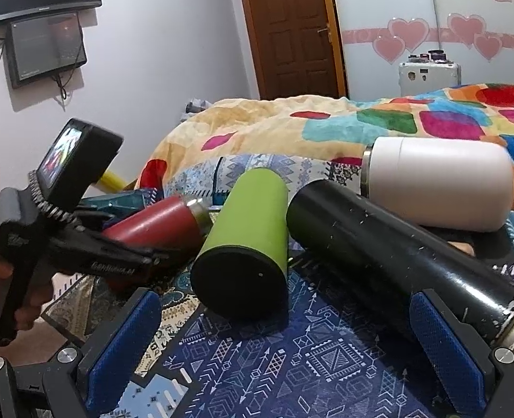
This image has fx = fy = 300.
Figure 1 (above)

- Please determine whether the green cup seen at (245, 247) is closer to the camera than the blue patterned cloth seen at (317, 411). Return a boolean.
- false
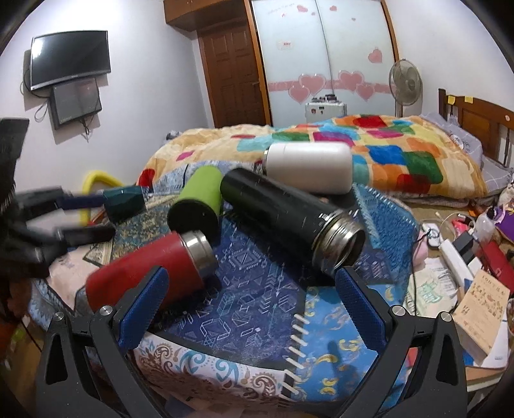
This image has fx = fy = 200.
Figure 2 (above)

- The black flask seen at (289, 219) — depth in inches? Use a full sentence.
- The depth of the black flask seen at (289, 219) is 6.9 in.
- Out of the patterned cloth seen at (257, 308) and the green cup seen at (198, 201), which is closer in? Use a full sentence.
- Of the patterned cloth seen at (257, 308) and the green cup seen at (198, 201), the shallower in depth is the patterned cloth.
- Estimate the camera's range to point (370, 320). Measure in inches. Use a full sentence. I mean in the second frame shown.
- Seen from the camera, point (370, 320) lies at a depth of 2.5 in.
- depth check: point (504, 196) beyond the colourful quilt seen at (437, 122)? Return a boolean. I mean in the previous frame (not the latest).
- false
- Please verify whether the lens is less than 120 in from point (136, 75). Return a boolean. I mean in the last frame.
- true
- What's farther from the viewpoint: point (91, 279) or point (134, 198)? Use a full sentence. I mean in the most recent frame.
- Ranking point (91, 279) and point (134, 198) by depth, the farther comes out as point (134, 198).
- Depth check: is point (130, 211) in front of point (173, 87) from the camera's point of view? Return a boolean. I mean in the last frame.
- true
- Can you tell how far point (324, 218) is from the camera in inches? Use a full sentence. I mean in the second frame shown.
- Point (324, 218) appears at a camera distance of 6.0 in.
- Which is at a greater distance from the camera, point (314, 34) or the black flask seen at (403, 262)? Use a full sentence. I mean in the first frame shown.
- Of the two, point (314, 34) and the black flask seen at (403, 262), the farther is point (314, 34).
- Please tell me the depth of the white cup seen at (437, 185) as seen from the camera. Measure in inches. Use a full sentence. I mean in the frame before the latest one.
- The distance between the lens and the white cup seen at (437, 185) is 8.1 in.
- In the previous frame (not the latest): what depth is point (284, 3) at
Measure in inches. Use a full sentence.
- Relative to the camera, point (284, 3) sits at a depth of 88.1 in.
